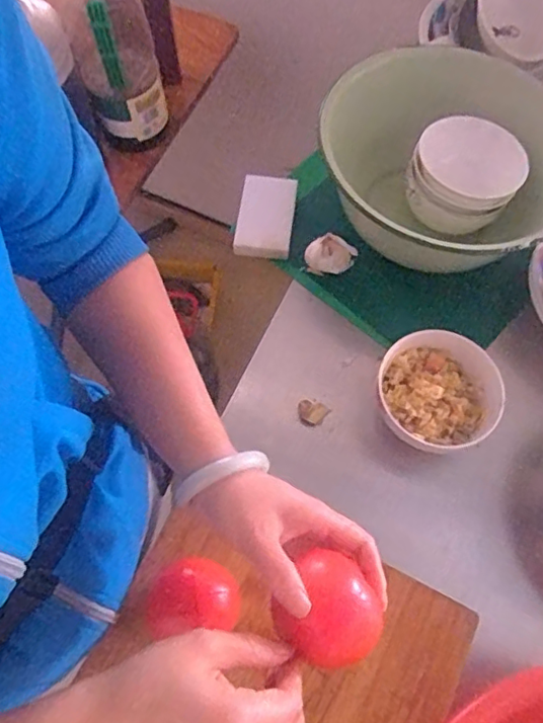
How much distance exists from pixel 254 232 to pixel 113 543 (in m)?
0.364

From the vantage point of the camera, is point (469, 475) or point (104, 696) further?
point (469, 475)

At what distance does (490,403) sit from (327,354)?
222 millimetres

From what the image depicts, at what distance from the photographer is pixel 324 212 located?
2.240 ft

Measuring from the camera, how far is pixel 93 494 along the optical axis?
41.7cm

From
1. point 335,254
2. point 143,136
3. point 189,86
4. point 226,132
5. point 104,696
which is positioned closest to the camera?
point 104,696

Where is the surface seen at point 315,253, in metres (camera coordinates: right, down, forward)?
(0.048, -0.116, 0.630)

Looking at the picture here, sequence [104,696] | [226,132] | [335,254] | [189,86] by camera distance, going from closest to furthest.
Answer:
[104,696] → [335,254] → [189,86] → [226,132]

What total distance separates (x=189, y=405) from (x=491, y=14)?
2.095 feet

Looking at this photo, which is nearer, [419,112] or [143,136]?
[419,112]

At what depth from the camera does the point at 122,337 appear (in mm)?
384

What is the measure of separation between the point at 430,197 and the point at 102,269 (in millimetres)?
374

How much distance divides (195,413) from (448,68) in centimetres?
50.0

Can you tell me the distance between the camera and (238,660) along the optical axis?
310 millimetres

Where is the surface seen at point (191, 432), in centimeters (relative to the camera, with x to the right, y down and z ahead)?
(-5.1, 4.6, 37.6)

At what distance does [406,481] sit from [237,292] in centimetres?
84.9

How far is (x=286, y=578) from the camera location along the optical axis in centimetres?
32.6

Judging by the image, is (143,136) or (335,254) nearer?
(335,254)

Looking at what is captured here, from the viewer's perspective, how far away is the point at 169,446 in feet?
1.253

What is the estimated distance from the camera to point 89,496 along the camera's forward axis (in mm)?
414

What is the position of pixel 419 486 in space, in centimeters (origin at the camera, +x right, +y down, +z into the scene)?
(17.5, 14.7, 67.9)

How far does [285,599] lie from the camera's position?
323mm

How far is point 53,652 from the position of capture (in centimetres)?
38.7
